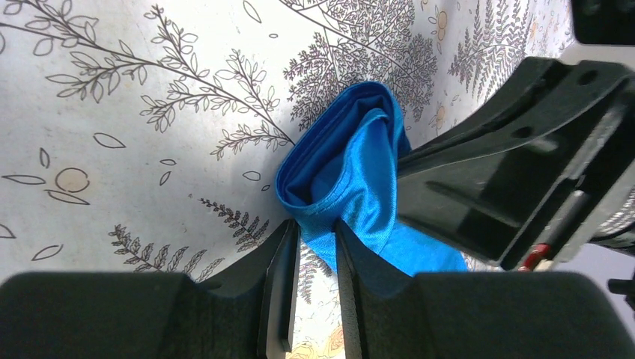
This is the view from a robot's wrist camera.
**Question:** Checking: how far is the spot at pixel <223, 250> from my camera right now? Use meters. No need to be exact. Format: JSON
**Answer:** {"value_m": 0.13}

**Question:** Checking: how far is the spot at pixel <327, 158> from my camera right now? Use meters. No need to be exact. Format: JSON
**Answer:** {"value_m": 0.14}

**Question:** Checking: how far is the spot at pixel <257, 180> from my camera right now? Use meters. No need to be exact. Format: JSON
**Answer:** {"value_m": 0.13}

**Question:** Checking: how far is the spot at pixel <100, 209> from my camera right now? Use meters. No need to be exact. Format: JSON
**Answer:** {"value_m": 0.09}

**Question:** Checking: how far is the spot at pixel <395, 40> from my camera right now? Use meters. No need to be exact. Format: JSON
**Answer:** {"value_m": 0.17}

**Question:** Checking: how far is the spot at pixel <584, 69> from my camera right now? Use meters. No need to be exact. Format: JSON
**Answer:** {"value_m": 0.14}

